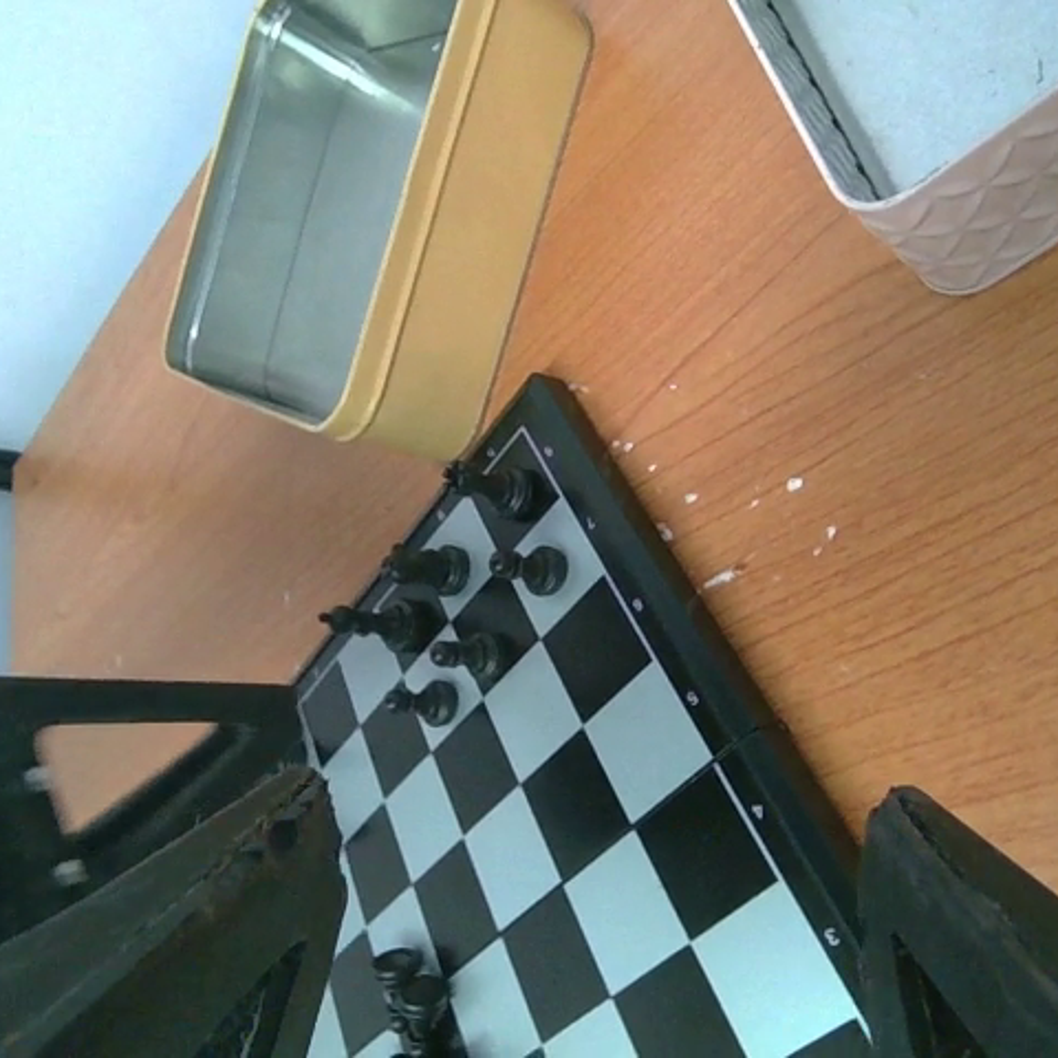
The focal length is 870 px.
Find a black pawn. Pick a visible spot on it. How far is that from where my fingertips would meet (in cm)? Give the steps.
Where the fingertips would meet: at (609, 819), depth ≈ 9.6 cm
Black pawn: at (541, 567), depth ≈ 26.2 cm
Ahead = object depth − fingertip depth = 26.2 − 9.6 = 16.6 cm
Right of the fingertips ≈ -1.8 cm
Down from the fingertips ≈ -2.0 cm
Straight-line distance = √(ahead² + right² + down²) = √(16.6² + (-1.8)² + (-2.0)²) = 16.8 cm
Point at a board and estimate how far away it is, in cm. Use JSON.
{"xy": [613, 858], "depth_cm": 23.6}
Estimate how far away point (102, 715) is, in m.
0.19
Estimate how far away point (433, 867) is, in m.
0.28
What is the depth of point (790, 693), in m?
0.23
